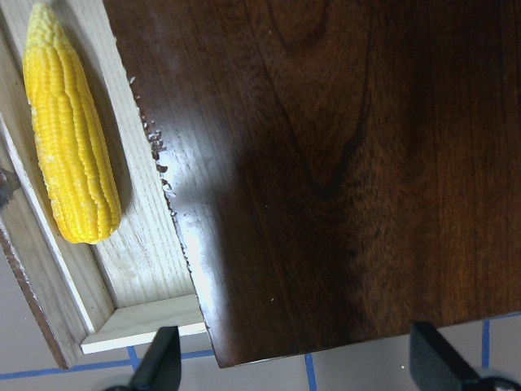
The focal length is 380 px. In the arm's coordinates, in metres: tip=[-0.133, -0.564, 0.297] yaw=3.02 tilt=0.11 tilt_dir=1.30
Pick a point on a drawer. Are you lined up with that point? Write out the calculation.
Drawer: at (102, 296)
Where the gripper would land: (284, 252)
Gap right in the image ~ -0.189 m
Gap up in the image ~ -0.096 m
Image right, in the arm's axes = (cos(yaw), sin(yaw)) = (cos(3.02), sin(3.02)) = (-0.993, 0.121)
Image up, in the arm's axes = (-sin(yaw), cos(yaw)) = (-0.121, -0.993)
Move = gap right * image right + gap up * image up = -0.189 * (-0.993, 0.121) + (-0.096) * (-0.121, -0.993) = (0.199, 0.072) m
Target = tip + move = (-0.133, -0.564) + (0.199, 0.072) = (0.066, -0.492) m
Length of the move = sqrt(0.199**2 + 0.072**2) = 0.212 m
Lined up (within 0.02 m)? 0.212 >= 0.02, so no
